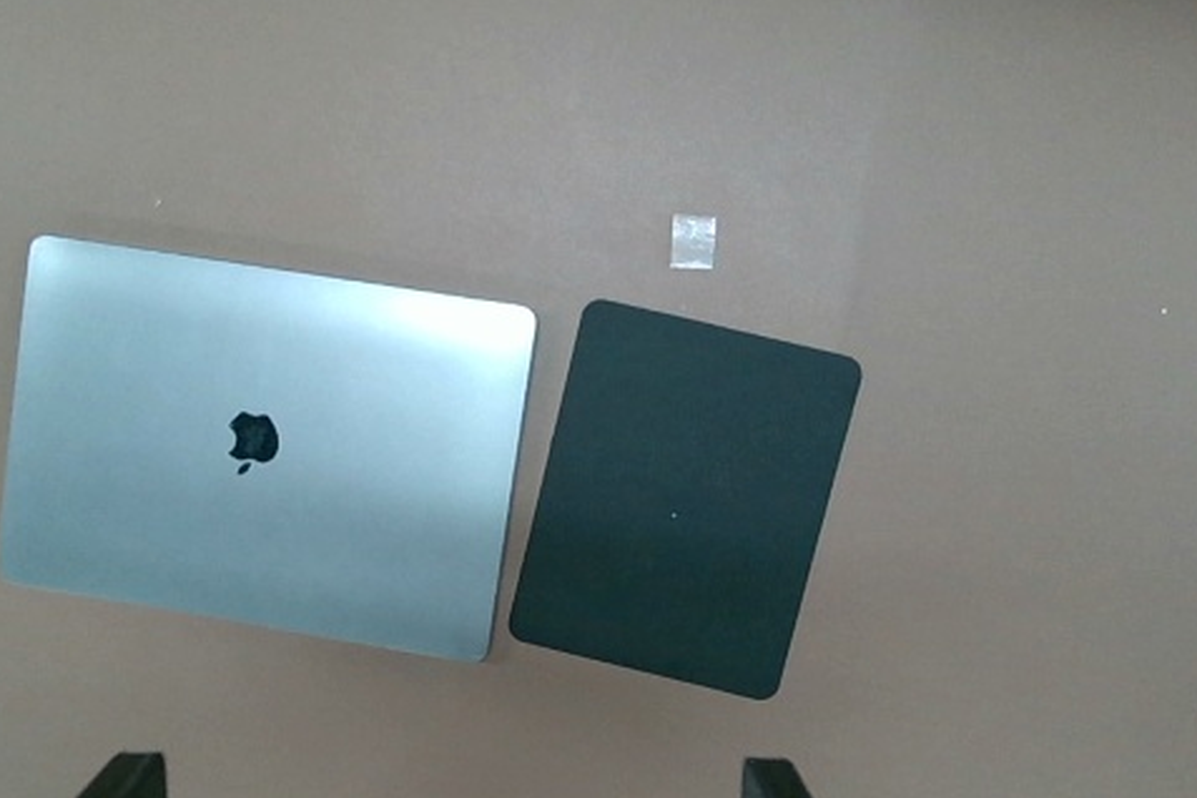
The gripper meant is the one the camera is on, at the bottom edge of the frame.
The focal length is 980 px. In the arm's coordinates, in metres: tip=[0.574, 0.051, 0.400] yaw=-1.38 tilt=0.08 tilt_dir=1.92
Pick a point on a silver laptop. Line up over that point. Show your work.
Silver laptop: pixel (254, 445)
Going straight down, the gripper lands at: (557, 448)
Offset right in the image ≈ -0.176 m
Offset up in the image ≈ 0.006 m
Image right, in the arm's axes = (cos(yaw), sin(yaw)) = (cos(-1.38), sin(-1.38)) = (0.190, -0.982)
Image up, in the arm's axes = (-sin(yaw), cos(yaw)) = (0.982, 0.190)
Move = offset right * image right + offset up * image up = -0.176 * (0.190, -0.982) + 0.006 * (0.982, 0.190) = (-0.028, 0.174) m
Target = tip + move = (0.574, 0.051) + (-0.028, 0.174) = (0.546, 0.225) m
Distance to move = sqrt((-0.028)^2 + 0.174^2) = 0.176 m
Lined up before the move (within 0.02 m)? 0.176 >= 0.02, so no
